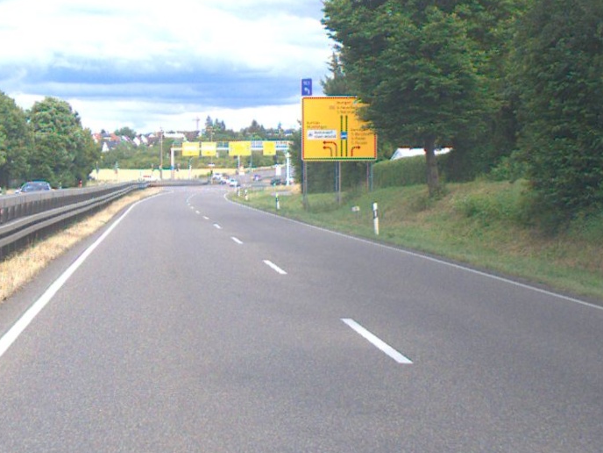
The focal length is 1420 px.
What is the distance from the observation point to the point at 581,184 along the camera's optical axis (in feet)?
116

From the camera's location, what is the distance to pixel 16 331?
14.1 metres

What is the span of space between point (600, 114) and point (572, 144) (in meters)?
0.96

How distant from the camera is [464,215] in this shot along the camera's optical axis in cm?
4881

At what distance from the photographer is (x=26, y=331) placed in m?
14.3

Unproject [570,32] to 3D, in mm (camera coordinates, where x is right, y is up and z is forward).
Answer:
(6871, 4753, 37024)

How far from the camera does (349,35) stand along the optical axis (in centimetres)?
5460

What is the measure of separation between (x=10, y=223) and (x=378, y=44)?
30.4 meters

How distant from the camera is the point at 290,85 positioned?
250 ft

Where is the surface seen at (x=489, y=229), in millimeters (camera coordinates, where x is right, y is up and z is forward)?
(5546, -70, 42688)

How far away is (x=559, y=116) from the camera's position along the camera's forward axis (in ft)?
117

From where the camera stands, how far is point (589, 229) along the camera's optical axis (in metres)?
34.3

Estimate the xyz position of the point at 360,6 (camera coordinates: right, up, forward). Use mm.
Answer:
(2184, 7817, 52986)

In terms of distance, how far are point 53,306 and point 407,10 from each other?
37.0m

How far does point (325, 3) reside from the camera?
173ft
